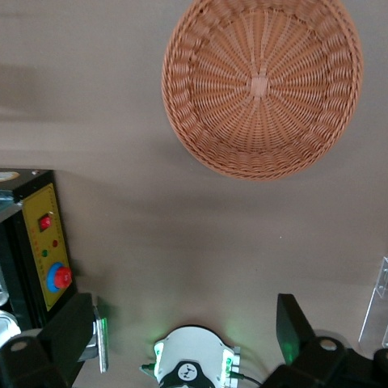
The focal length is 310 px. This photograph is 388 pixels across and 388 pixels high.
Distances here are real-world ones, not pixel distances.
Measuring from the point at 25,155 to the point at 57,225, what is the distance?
0.145 metres

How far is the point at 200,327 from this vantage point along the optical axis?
70.8 cm

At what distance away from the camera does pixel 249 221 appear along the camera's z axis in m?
0.598

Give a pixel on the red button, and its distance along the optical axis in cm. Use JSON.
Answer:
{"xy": [45, 222], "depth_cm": 59.1}

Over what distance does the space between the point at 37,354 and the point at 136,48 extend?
50.6 centimetres

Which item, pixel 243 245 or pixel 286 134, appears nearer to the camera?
pixel 286 134

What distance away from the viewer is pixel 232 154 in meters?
0.533

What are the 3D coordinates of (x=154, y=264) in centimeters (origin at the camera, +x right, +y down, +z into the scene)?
(-8.3, 14.9, 66.3)

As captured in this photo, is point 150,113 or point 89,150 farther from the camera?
point 89,150

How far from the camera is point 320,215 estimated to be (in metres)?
0.573

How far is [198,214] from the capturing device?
60.8 centimetres

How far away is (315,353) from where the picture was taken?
98mm

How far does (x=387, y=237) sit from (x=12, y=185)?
67.1 cm

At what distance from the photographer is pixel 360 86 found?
0.440 metres

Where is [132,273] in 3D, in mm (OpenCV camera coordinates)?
(-132, 171, 679)

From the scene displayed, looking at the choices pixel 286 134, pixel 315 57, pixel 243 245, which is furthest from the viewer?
pixel 243 245

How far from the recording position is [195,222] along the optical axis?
0.615 meters

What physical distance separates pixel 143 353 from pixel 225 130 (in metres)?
0.573
